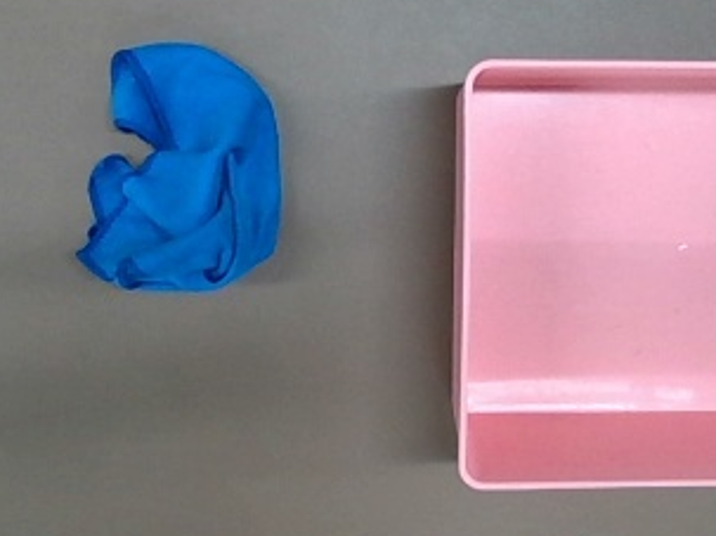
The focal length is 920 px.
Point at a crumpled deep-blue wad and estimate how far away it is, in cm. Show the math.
Position in the image: (185, 201)
Endpoints: (172, 290), (206, 47)
Apparent size = sqrt((206 - 172)**2 + (290 - 47)**2) = 245 px
Physical size ~ 15.5 cm
Distance = focal length * physical size / apparent size = 920 * 15.5 / 245 = 58.2 cm
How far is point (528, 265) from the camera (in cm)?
60.6
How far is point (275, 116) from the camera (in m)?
0.590
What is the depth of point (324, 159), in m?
0.598
